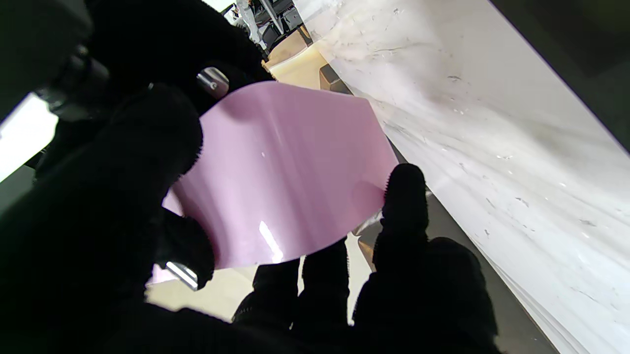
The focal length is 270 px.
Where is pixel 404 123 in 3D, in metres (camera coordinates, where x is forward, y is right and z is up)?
(0.413, 0.142, 0.090)

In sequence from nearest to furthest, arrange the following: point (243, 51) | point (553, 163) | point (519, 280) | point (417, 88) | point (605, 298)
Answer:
1. point (243, 51)
2. point (553, 163)
3. point (605, 298)
4. point (417, 88)
5. point (519, 280)

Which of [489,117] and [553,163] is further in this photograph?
[489,117]

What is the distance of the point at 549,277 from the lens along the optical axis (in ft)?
0.87

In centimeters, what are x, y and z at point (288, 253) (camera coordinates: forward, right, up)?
(11.0, -1.0, -3.0)

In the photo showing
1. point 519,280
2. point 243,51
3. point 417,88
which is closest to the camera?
point 243,51

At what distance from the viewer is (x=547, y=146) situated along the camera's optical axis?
0.525 feet

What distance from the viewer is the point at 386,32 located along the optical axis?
0.914 feet

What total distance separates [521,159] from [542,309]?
0.27 metres

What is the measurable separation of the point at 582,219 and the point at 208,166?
22.6 centimetres

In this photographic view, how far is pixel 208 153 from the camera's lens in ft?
0.35

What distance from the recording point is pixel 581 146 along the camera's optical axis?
13.7 centimetres

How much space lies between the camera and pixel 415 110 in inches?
13.21

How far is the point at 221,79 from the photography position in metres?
0.12

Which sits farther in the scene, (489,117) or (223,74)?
(489,117)

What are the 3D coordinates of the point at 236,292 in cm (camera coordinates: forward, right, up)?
(58.4, -16.3, -24.1)

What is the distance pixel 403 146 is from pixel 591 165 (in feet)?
1.24

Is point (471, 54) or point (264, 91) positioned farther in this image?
point (471, 54)

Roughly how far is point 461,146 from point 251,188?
0.25 meters

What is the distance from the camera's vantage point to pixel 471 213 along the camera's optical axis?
38.2 centimetres

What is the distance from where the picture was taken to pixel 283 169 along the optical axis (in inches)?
4.11

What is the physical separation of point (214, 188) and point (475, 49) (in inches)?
7.03

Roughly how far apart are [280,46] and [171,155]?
1.08 m
